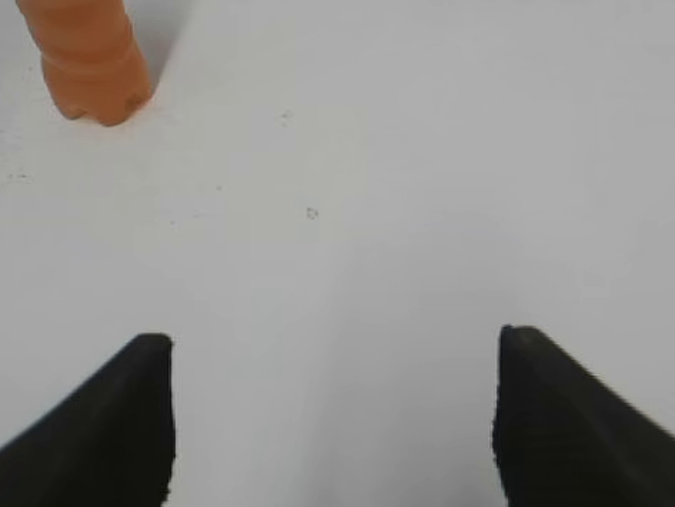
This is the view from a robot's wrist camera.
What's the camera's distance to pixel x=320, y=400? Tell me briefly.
The camera sees pixel x=320, y=400 at a depth of 36.7 centimeters.
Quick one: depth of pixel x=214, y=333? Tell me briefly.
Measured from the camera, pixel x=214, y=333 is 38.7 centimeters away.
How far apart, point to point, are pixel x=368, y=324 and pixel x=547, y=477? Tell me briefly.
A straight line from pixel x=368, y=324 to pixel x=547, y=477 would be 29.6 centimeters long.
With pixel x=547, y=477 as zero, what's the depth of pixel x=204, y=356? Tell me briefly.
Pixel x=204, y=356 is farther from the camera than pixel x=547, y=477 by 28.1 centimeters.
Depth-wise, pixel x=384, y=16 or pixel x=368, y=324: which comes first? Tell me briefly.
Weighing pixel x=384, y=16 against pixel x=368, y=324 for camera distance, the nearer is pixel x=368, y=324.
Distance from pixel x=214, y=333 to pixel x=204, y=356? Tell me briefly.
The 3D distance between pixel x=204, y=356 and pixel x=214, y=333 comes to 1.4 centimeters.
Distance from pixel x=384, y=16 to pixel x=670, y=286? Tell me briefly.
Going straight from pixel x=670, y=286 to pixel x=384, y=16 covers 29.5 centimeters.
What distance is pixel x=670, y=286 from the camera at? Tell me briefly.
From where the picture was taken, pixel x=670, y=286 is about 41.3 centimeters away.
